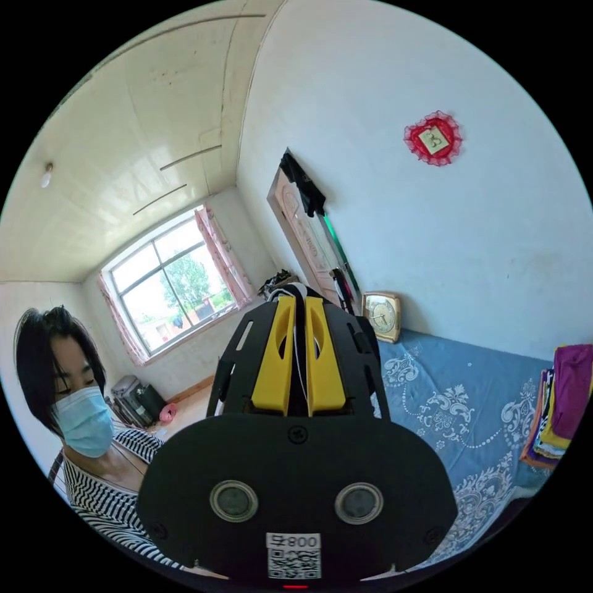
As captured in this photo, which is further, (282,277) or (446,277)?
(282,277)

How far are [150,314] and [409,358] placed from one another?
5129 millimetres

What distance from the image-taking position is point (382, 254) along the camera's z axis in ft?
4.180

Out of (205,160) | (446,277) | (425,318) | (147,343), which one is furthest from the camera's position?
(147,343)

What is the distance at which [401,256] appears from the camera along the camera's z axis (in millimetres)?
1113

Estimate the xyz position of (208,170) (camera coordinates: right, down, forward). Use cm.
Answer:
(-175.5, -255.0, 253.6)

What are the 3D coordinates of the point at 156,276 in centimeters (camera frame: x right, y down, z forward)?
(-352.3, -62.9, 343.5)

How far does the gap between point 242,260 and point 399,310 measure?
3651 millimetres

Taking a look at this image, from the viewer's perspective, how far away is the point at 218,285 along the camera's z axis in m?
4.021

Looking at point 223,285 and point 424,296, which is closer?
point 424,296

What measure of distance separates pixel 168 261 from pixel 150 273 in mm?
568

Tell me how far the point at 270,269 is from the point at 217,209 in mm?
2038

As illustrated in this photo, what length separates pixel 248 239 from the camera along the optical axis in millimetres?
4023

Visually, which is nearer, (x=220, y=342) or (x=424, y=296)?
(x=424, y=296)

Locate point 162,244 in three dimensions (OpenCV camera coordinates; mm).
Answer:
(-3394, -1410, 3399)

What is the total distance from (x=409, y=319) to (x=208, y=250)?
4.188 metres

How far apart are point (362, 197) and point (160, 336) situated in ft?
16.371

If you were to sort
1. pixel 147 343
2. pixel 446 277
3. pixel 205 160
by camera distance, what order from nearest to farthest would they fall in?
pixel 446 277, pixel 205 160, pixel 147 343

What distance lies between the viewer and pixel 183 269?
3.689m

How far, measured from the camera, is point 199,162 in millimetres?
2159

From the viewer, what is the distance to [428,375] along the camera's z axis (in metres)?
0.920

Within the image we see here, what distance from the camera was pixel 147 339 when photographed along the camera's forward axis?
3.410 meters

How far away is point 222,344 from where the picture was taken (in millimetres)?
3983
